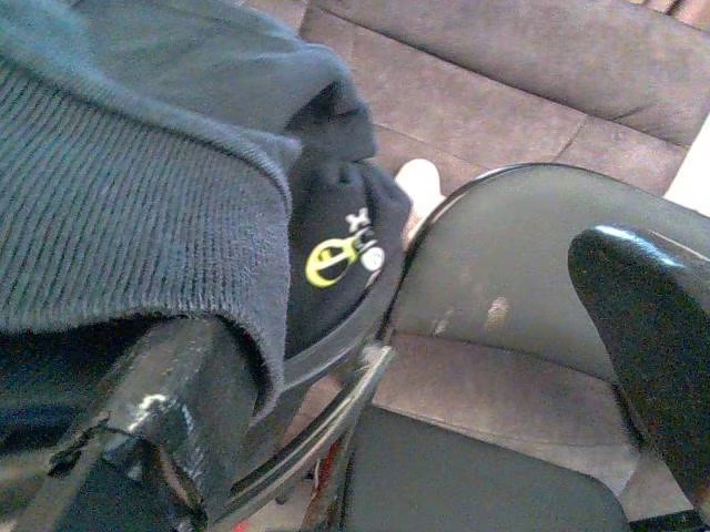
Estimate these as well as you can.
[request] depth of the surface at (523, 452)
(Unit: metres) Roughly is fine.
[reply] approximately 0.60 metres
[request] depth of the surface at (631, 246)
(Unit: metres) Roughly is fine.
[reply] approximately 0.08 metres
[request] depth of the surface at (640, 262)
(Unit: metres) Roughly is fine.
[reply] approximately 0.08 metres
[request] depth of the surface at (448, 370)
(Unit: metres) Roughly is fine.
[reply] approximately 0.61 metres
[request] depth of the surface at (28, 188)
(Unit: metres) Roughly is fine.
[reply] approximately 0.08 metres
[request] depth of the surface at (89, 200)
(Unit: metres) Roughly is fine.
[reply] approximately 0.08 metres
